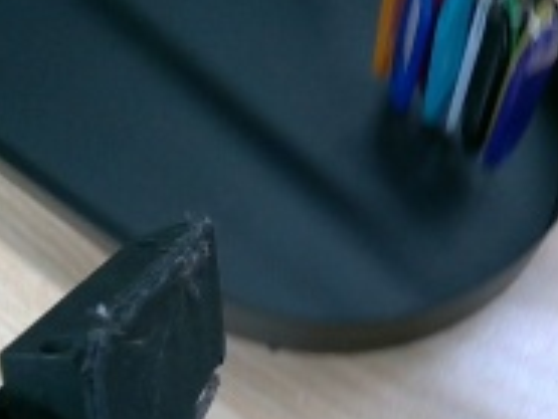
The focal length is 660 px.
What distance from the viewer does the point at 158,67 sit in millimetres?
234

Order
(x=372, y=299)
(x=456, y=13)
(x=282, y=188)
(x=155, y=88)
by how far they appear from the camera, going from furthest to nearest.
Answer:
(x=155, y=88) → (x=282, y=188) → (x=372, y=299) → (x=456, y=13)

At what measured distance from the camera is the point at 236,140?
218 mm

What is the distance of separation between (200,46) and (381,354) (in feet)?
0.408

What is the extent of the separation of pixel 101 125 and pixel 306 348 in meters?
0.099

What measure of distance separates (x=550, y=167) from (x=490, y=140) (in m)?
0.038

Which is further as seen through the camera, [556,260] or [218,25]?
[218,25]

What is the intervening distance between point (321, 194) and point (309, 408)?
6.5cm

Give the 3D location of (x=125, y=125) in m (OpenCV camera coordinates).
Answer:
(-0.047, -0.026, 0.223)

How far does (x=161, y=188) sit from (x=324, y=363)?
0.242 ft

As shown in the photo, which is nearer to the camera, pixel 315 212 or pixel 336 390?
pixel 336 390

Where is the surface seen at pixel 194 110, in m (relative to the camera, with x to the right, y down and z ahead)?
(-0.026, -0.032, 0.225)

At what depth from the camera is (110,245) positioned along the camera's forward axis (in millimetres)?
197

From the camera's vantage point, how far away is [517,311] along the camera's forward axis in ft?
0.597

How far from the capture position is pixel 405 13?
0.174 meters

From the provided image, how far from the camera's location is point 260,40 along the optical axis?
0.237 m

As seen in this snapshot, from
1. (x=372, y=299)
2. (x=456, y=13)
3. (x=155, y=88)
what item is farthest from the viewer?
(x=155, y=88)

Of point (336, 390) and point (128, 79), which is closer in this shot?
point (336, 390)

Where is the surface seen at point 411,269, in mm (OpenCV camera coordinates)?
(39, 18, 191)

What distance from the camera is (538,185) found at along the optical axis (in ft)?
0.664

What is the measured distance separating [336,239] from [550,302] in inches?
2.63

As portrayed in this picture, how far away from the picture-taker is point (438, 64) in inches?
6.85

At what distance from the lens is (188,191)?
0.687 feet
